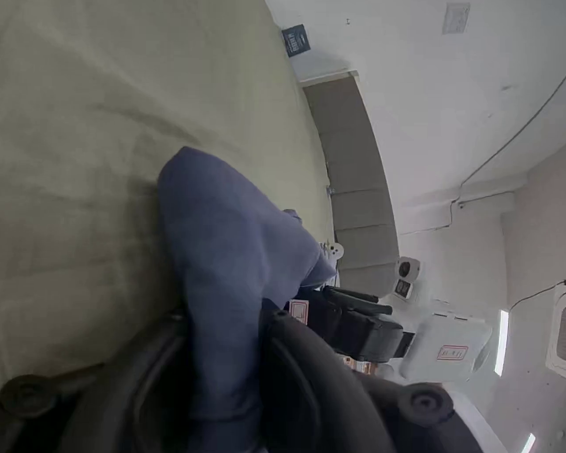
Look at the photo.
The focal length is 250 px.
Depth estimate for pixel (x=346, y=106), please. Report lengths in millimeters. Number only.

1146

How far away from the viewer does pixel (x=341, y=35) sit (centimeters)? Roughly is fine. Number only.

97

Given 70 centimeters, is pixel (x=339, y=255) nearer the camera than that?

nope

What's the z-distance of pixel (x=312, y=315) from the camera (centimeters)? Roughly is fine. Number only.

22

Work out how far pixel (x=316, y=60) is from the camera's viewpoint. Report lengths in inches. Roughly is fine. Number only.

44

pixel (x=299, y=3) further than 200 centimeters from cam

nope

